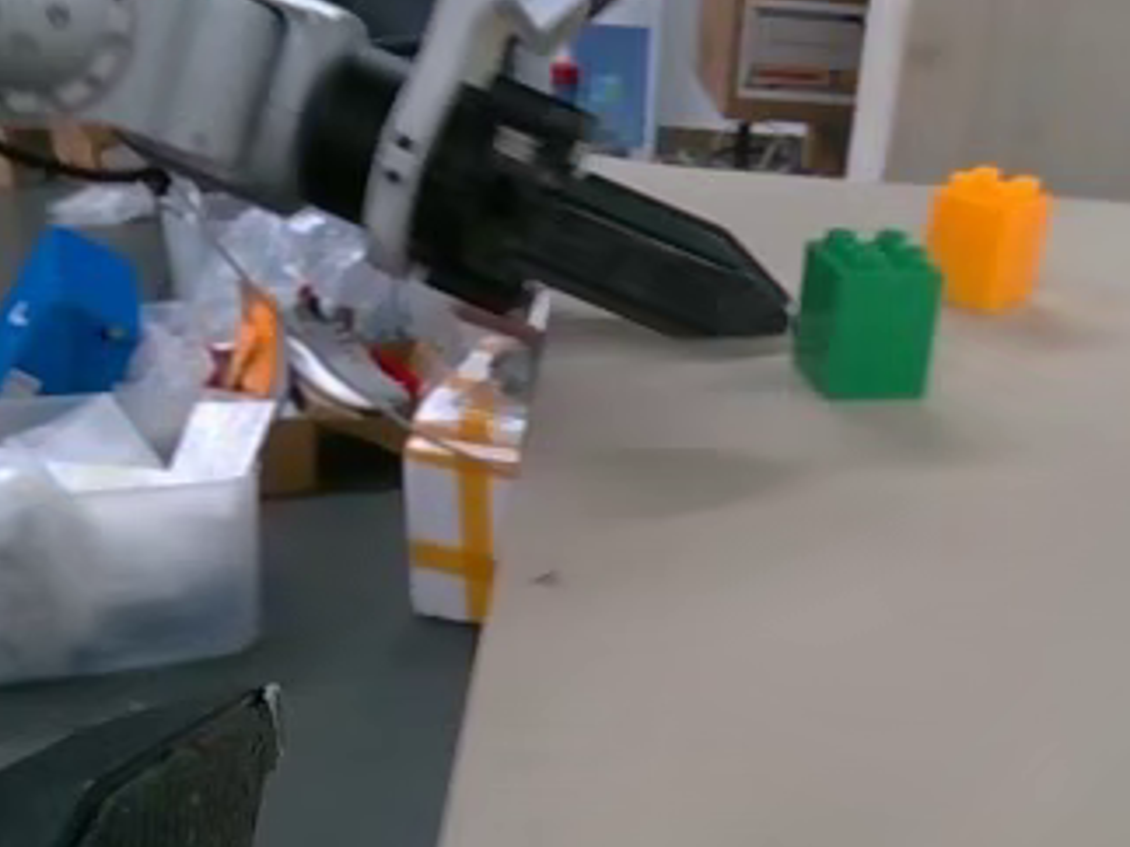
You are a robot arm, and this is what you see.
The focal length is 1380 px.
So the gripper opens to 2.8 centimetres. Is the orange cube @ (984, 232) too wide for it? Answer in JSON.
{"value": true}
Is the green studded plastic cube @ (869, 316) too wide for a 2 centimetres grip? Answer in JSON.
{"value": true}
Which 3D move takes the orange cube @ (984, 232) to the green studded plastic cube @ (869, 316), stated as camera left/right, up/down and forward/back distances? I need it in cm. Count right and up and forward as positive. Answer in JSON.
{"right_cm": -5.2, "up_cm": -4.8, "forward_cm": -9.0}
